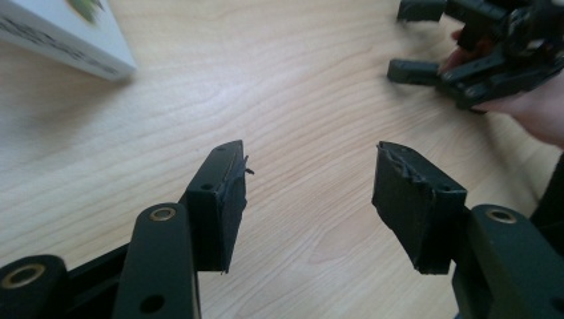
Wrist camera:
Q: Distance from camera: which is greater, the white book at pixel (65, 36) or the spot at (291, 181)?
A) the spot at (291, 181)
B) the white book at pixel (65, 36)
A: A)
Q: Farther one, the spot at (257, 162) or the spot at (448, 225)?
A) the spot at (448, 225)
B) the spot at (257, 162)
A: B)
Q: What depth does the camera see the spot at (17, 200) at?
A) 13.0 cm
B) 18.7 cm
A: A)
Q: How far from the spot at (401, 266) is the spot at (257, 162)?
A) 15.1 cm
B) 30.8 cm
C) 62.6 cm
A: A)
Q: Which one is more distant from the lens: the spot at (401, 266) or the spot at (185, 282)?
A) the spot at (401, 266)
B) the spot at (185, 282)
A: A)
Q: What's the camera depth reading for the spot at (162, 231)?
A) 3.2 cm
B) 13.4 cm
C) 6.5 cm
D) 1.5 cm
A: C)
